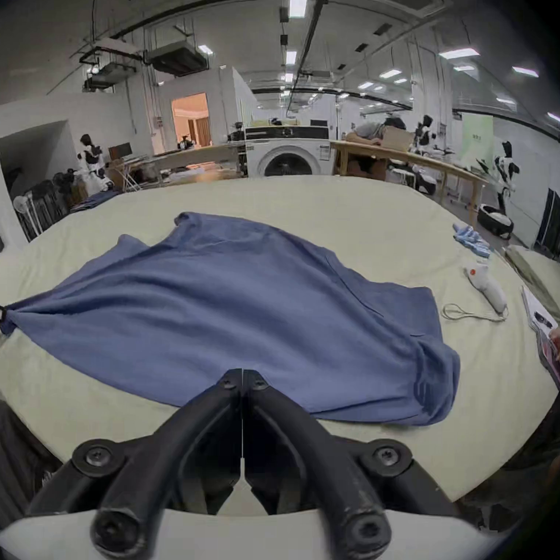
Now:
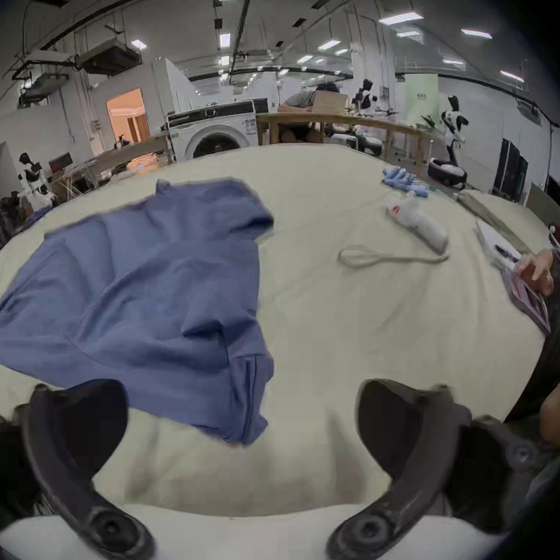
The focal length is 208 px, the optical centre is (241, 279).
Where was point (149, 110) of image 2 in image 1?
[212, 116]
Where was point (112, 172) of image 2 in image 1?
[172, 170]
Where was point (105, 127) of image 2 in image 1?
[167, 125]
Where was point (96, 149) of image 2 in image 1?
[156, 144]
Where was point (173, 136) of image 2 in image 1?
[247, 149]
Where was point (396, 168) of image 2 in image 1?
[465, 226]
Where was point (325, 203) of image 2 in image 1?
[420, 256]
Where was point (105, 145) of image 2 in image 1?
[165, 142]
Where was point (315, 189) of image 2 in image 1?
[408, 239]
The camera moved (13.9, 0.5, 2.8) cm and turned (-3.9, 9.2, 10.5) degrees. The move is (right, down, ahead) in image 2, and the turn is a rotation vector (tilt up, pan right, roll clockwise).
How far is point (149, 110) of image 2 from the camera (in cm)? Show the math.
Match in image 1: (212, 116)
Lens distortion: too large to triangulate
Depth by eye ≈ 417.8 cm
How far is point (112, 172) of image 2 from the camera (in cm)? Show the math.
Match in image 1: (172, 170)
Lens distortion: too large to triangulate
Depth by eye ≈ 293.6 cm
